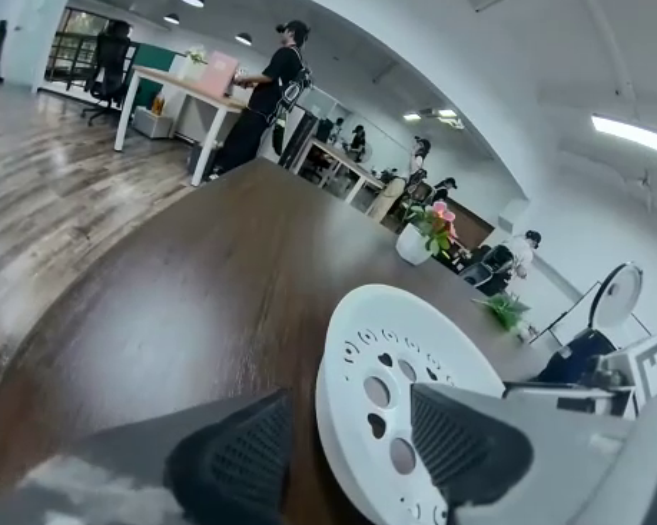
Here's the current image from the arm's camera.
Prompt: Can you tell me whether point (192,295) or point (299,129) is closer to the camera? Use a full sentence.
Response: Between point (192,295) and point (299,129), the one closer to the camera is point (192,295).

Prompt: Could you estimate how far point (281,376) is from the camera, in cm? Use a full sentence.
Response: The camera sees point (281,376) at a depth of 13.5 cm.

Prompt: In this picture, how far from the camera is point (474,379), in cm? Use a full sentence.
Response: The estimated depth of point (474,379) from the camera is 14.2 cm.

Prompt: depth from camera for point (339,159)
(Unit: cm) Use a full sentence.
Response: The range from the camera to point (339,159) is 266.9 cm.

